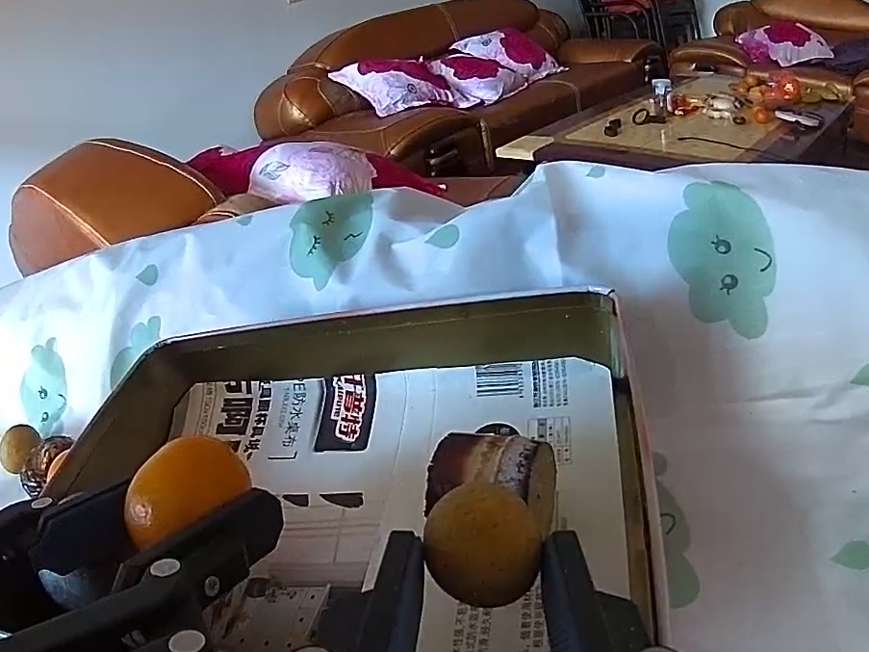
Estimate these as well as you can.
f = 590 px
Prompt: Suppose a fan blew on the orange @ (189,479) from the side that faces the centre of the picture. Which way would it get pushed, right or left?
Response: left

Prompt: Is it true or false that the orange @ (189,479) lies on the side of the small yellow-brown round fruit @ (482,539) opposite the left?
Response: false

